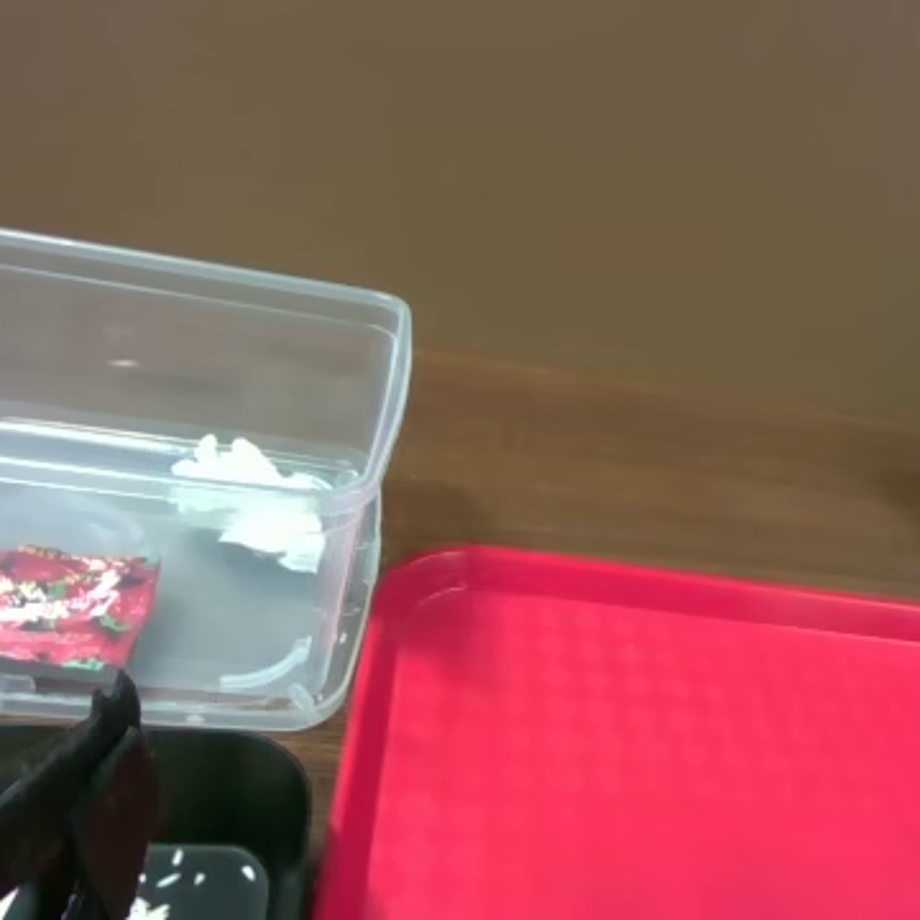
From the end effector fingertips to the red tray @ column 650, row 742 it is 245 mm.
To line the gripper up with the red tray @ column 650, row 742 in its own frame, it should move 38 mm right and 170 mm down.
